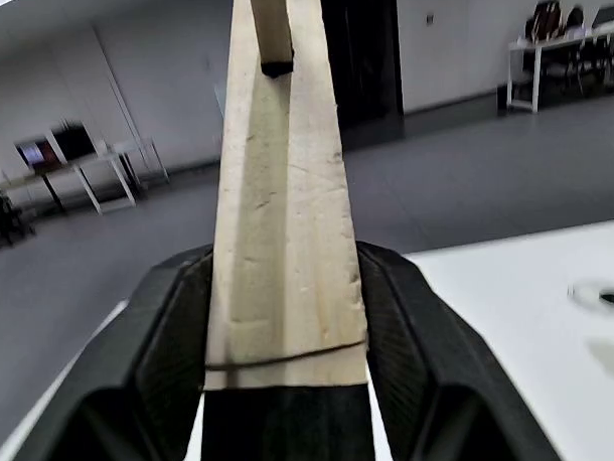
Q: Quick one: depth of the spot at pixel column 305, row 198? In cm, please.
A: 9.2cm.
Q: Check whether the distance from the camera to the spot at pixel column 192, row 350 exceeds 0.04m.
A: Yes.
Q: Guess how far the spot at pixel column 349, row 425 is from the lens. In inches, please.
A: 2.6in.
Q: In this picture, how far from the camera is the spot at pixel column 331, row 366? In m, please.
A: 0.071m.
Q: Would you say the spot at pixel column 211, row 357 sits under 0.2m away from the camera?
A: Yes.
